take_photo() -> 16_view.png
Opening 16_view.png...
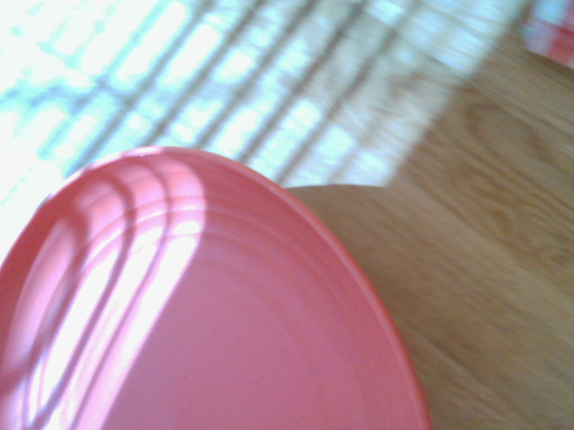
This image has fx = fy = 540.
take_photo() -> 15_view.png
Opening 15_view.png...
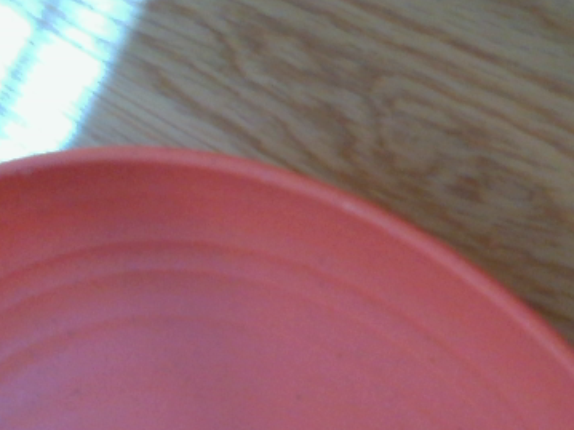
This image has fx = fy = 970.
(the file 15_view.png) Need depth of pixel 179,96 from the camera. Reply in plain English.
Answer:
19.7 cm or so.
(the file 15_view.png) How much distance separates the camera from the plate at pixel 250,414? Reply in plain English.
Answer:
I'd estimate 18.6 cm.
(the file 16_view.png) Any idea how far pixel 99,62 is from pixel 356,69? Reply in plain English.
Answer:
Around 12.2 cm.
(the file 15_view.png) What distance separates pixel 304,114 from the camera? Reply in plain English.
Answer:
It's about 18.7 cm away.
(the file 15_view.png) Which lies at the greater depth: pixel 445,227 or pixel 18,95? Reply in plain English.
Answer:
Pixel 18,95 is farther.
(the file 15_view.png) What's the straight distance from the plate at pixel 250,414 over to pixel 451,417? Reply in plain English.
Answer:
They're about 3.8 cm apart.
